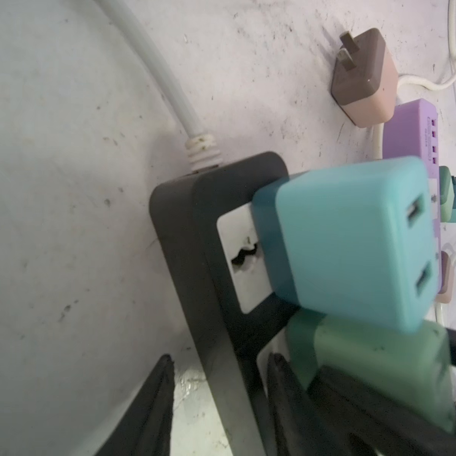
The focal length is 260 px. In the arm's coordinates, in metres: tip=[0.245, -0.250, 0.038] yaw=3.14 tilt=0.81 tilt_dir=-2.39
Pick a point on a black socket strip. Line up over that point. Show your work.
Black socket strip: pixel (180, 220)
Going straight down, the gripper lands at: (221, 372)
Gap right in the image ≈ -0.018 m
Gap up in the image ≈ 0.051 m
Image right, in the arm's axes = (cos(yaw), sin(yaw)) = (cos(3.14), sin(3.14)) = (-1.000, 0.002)
Image up, in the arm's axes = (-sin(yaw), cos(yaw)) = (-0.002, -1.000)
Move = gap right × image right + gap up × image up = -0.018 × (-1.000, 0.002) + 0.051 × (-0.002, -1.000) = (0.018, -0.051) m
Target = tip + move = (0.245, -0.250) + (0.018, -0.051) = (0.263, -0.301) m
Length of the move = √(0.018² + (-0.051)²) = 0.054 m
Lined up before moving (within 0.02 m)? 0.054 ≥ 0.02, so no
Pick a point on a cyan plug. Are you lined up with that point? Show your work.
Cyan plug: pixel (350, 240)
Going straight down, the gripper lands at: (221, 372)
Gap right in the image ≈ 0.006 m
Gap up in the image ≈ 0.045 m
Image right, in the arm's axes = (cos(yaw), sin(yaw)) = (cos(3.14), sin(3.14)) = (-1.000, 0.002)
Image up, in the arm's axes = (-sin(yaw), cos(yaw)) = (-0.002, -1.000)
Move = gap right × image right + gap up × image up = 0.006 × (-1.000, 0.002) + 0.045 × (-0.002, -1.000) = (-0.006, -0.045) m
Target = tip + move = (0.245, -0.250) + (-0.006, -0.045) = (0.239, -0.295) m
Length of the move = √((-0.006)² + (-0.045)²) = 0.045 m
Lined up (within 0.02 m)? 0.045 ≥ 0.02, so no
